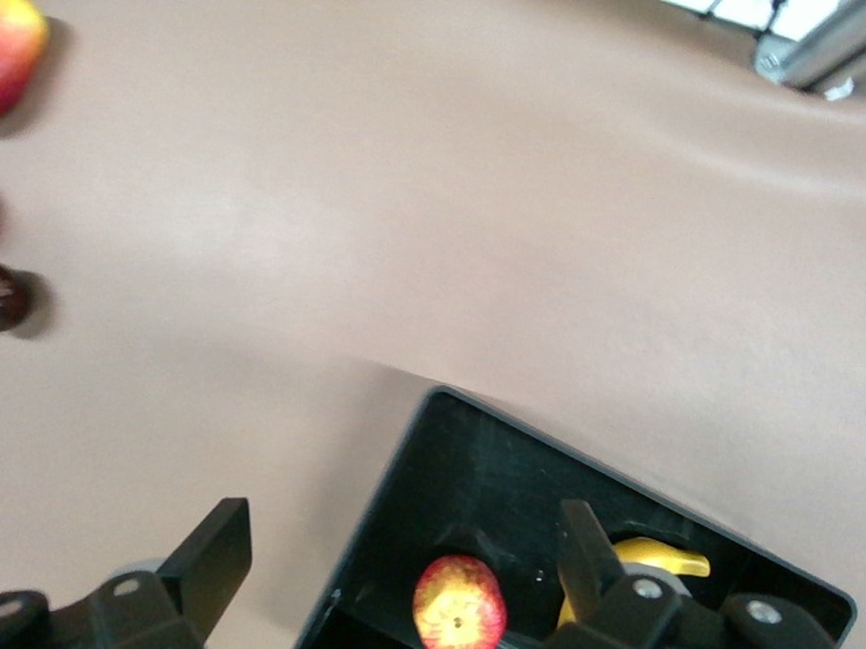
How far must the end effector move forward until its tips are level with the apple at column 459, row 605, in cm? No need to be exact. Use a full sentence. Counting only the direction the gripper points, the apple at column 459, row 605 is ahead of the jaw tips by 21 centimetres.
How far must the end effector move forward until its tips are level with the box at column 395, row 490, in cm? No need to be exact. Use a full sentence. Counting only the direction the gripper points, the box at column 395, row 490 is ahead of the jaw tips by 28 centimetres.
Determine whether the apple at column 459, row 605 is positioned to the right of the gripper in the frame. yep
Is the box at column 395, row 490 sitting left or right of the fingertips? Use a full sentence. In this image, the box at column 395, row 490 sits on the gripper's left.
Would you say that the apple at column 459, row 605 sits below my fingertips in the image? Yep.
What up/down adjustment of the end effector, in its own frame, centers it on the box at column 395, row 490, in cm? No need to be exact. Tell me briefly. Go 10 centimetres down.
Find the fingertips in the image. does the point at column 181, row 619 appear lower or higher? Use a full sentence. The point at column 181, row 619 is lower in the image.
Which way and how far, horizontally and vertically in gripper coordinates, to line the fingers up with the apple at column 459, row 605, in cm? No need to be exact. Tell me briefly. You'd move 3 centimetres right and 16 centimetres down.
